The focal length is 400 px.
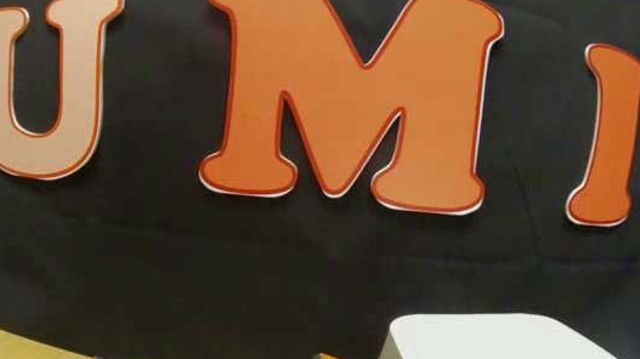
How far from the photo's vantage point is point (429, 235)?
1.593 ft

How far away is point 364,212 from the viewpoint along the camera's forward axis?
0.471 m

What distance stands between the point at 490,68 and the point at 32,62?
58.1cm

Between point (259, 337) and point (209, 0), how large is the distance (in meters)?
0.515

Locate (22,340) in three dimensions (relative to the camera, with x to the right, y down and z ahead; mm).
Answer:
(-547, 359, 523)

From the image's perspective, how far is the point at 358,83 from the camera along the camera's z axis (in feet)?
1.385

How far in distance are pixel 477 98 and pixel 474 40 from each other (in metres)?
0.079

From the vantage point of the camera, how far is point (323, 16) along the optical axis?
398 mm

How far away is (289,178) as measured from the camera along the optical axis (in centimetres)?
44.7

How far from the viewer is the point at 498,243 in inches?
19.53

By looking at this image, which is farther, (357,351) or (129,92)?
(357,351)

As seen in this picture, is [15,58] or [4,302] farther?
[4,302]

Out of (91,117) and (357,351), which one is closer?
(91,117)

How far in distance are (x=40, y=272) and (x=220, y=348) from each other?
0.321 m

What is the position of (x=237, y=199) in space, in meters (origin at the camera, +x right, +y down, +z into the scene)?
(-0.098, 0.027, 0.455)

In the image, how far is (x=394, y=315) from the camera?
522mm

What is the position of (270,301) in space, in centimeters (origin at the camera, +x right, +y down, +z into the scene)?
(-6.2, 18.8, 50.5)

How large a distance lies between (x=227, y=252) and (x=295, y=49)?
11.55 inches

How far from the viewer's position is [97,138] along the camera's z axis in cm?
41.5

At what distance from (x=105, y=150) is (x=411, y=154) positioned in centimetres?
37.1

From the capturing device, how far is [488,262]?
0.504m
